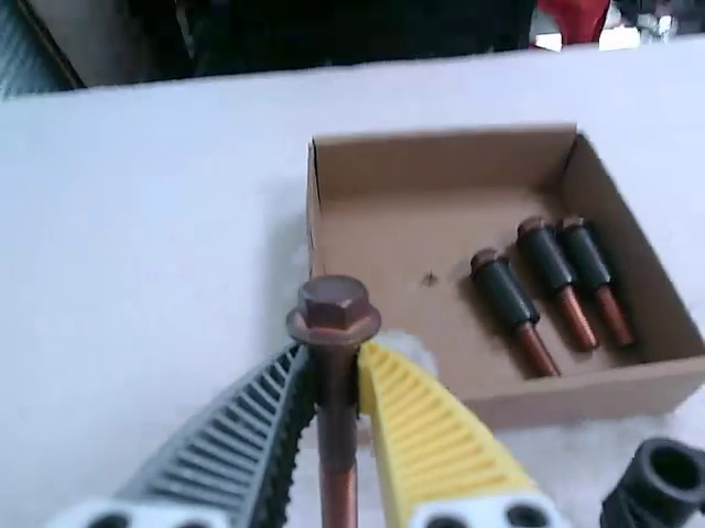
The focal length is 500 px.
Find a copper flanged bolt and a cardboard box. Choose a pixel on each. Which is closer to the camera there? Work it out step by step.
Copper flanged bolt: at (537, 242), depth ≈ 25.8 cm
Cardboard box: at (404, 206), depth ≈ 29.8 cm
Compare the depths: 25.8 < 29.8
Closer: copper flanged bolt
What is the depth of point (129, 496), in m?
0.077
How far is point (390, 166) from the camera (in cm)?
28.0
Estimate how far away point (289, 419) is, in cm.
9.4
